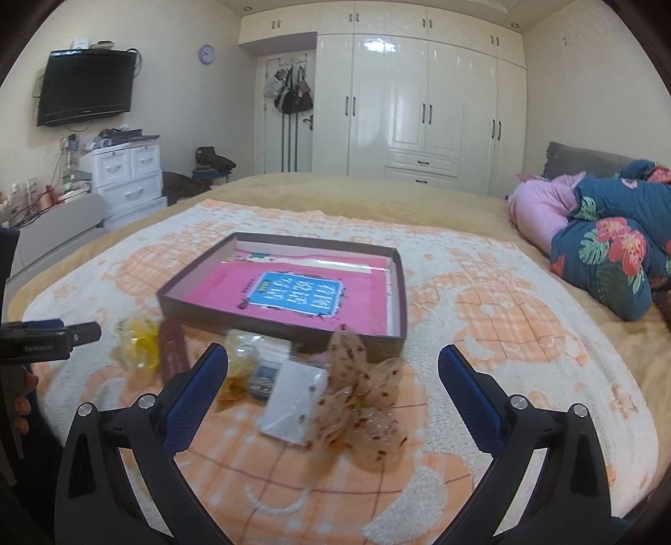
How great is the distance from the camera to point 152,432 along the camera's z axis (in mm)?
46

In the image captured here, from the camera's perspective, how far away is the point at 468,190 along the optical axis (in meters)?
2.411

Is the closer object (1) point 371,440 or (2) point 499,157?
(1) point 371,440

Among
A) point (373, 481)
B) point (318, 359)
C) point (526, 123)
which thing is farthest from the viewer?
point (526, 123)

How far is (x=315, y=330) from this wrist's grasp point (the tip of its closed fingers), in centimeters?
11.7

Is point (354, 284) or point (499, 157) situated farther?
point (499, 157)

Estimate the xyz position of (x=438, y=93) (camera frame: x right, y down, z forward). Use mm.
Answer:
(1088, -1889, 2013)

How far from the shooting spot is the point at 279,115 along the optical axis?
2.908m

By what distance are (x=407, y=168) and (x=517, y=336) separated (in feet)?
8.442

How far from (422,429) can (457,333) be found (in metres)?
0.146

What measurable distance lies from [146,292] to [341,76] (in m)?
2.825

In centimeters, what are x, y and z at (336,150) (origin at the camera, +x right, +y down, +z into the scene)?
(4.2, -134.2, 254.7)

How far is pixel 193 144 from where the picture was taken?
202.6 centimetres

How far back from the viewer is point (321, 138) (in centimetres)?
250.7

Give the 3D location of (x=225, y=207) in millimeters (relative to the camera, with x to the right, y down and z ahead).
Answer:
(-350, -221, 770)

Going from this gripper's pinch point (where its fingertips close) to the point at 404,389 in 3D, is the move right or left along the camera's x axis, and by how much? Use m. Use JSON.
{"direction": "right", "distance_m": 0.066}

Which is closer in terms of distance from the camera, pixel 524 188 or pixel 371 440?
pixel 371 440

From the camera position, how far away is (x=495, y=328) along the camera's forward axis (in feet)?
0.967

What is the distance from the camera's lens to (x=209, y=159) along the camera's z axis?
211.6cm

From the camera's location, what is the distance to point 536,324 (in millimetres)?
298

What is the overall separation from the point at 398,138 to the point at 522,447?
2817mm

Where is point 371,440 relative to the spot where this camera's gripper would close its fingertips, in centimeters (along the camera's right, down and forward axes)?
(2.5, 7.7, 2.0)

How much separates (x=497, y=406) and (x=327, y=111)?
2.915 meters

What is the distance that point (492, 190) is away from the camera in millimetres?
2331

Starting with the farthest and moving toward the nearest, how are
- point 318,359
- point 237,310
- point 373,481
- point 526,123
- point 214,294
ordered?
1. point 526,123
2. point 214,294
3. point 237,310
4. point 318,359
5. point 373,481

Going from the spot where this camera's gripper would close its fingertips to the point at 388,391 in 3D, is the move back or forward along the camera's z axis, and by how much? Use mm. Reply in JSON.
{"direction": "forward", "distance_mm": 51}

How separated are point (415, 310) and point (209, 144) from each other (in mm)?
2796
